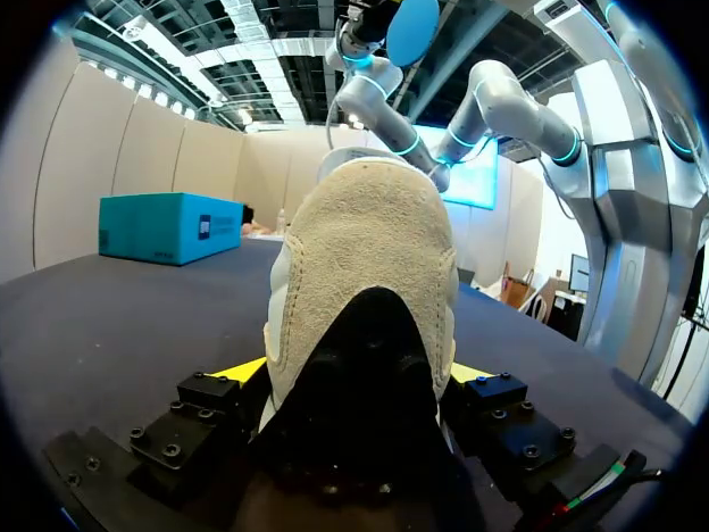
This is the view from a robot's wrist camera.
Tell which is farther away: the spot at pixel 516,302 or the spot at pixel 422,184. Answer in a sentence.
Between the spot at pixel 516,302 and the spot at pixel 422,184, the more distant from the lens is the spot at pixel 516,302.

Tell which is farther away: the spot at pixel 201,123 or the shoe at 368,255. Answer in a sentence.
Between the spot at pixel 201,123 and the shoe at 368,255, the more distant from the lens is the spot at pixel 201,123.

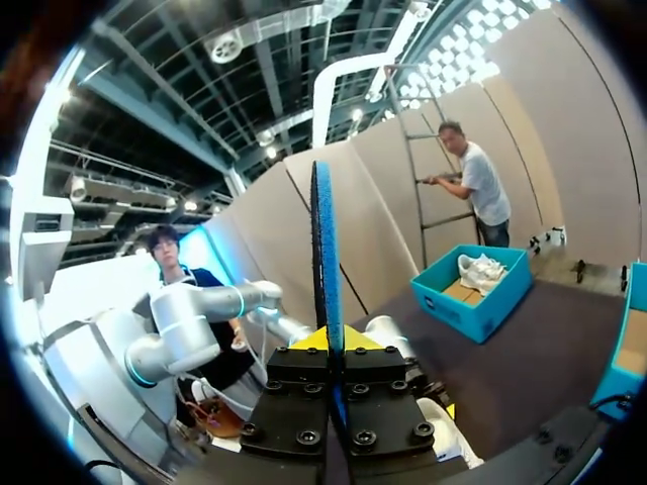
Tell which is farther away: the spot at pixel 430,236 or the spot at pixel 276,133. Answer in a sentence.
Between the spot at pixel 430,236 and the spot at pixel 276,133, the more distant from the lens is the spot at pixel 276,133.

Tell which is farther away: the spot at pixel 172,152 or the spot at pixel 341,162. Answer in a sentence.
Between the spot at pixel 172,152 and the spot at pixel 341,162, the more distant from the lens is the spot at pixel 172,152.

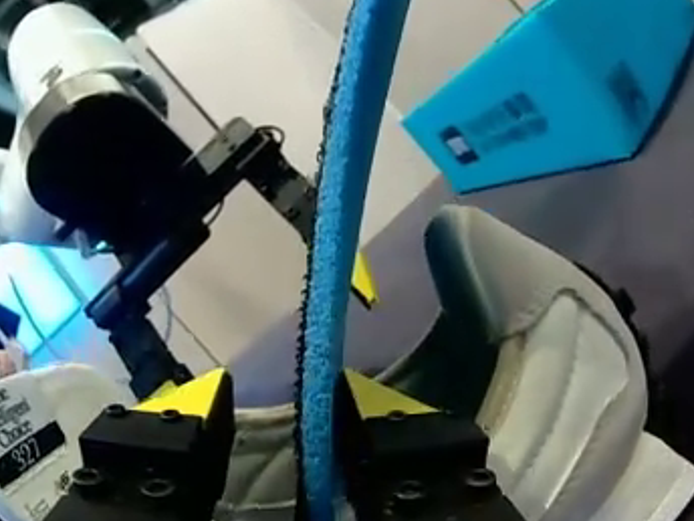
Tell which is farther away: the insole at 358,124 or the spot at pixel 168,55. Answer in a sentence.
Between the insole at 358,124 and the spot at pixel 168,55, the more distant from the lens is the spot at pixel 168,55.

Tell which is farther away: the spot at pixel 436,427 or the spot at pixel 642,273. Answer in a sentence.
Between the spot at pixel 436,427 and the spot at pixel 642,273, the more distant from the lens is the spot at pixel 642,273.

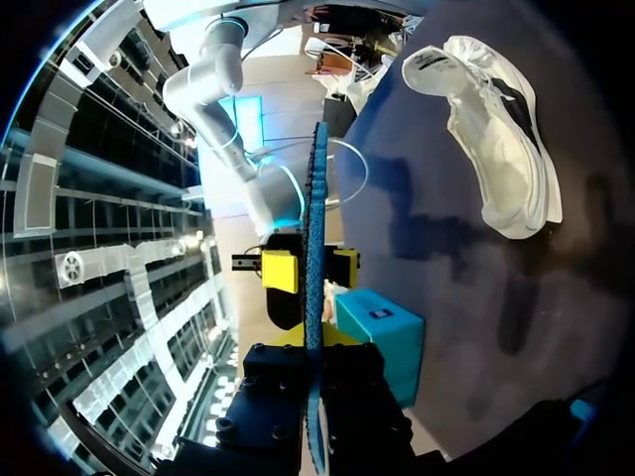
Tell which is farther away: the insole at 315,249 or the spot at pixel 170,93. Answer in a sentence.
Between the insole at 315,249 and the spot at pixel 170,93, the more distant from the lens is the spot at pixel 170,93.

Tell which is farther away: the spot at pixel 338,280 or the spot at pixel 297,351. Answer in a sentence.
Between the spot at pixel 338,280 and the spot at pixel 297,351, the more distant from the lens is the spot at pixel 338,280.

